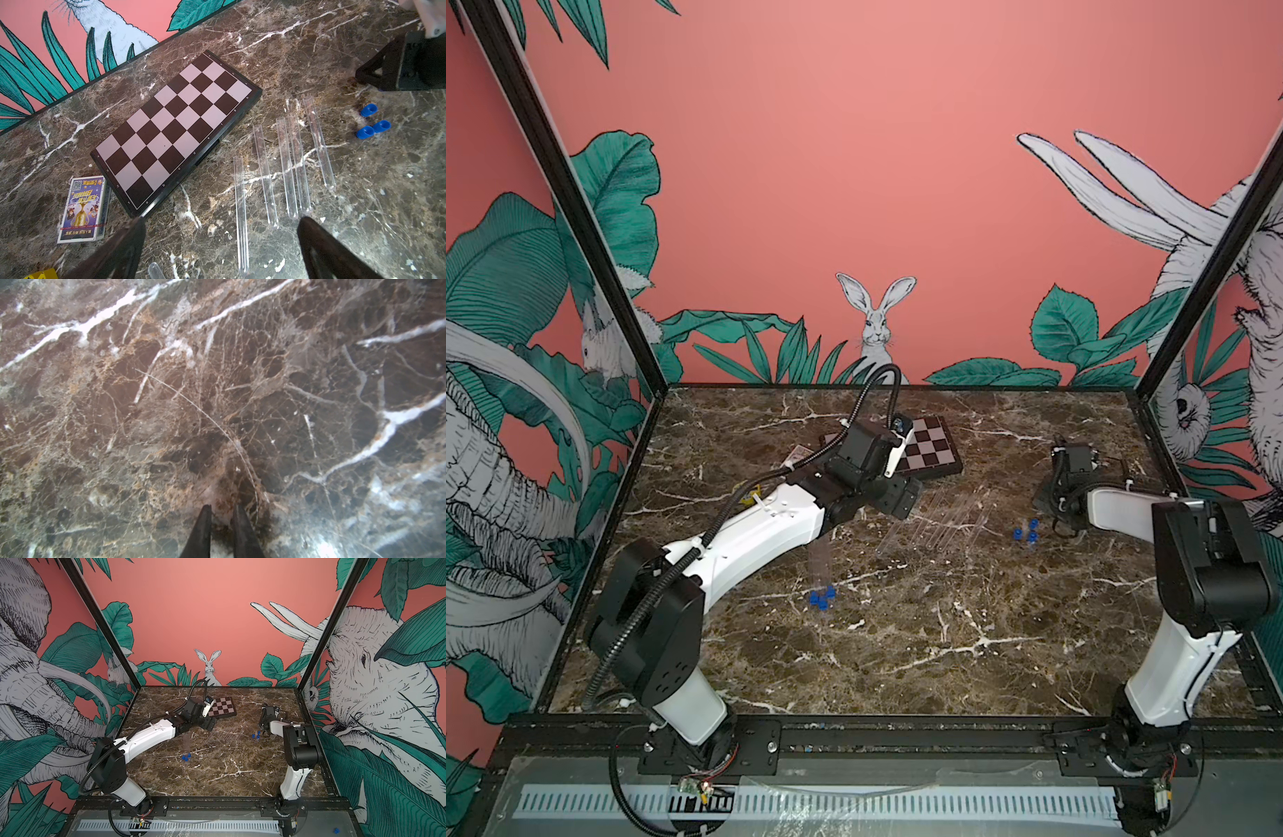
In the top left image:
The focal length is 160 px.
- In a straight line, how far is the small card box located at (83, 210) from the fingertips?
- The separation between the fingertips and the small card box located at (83, 210) measures 26.3 centimeters.
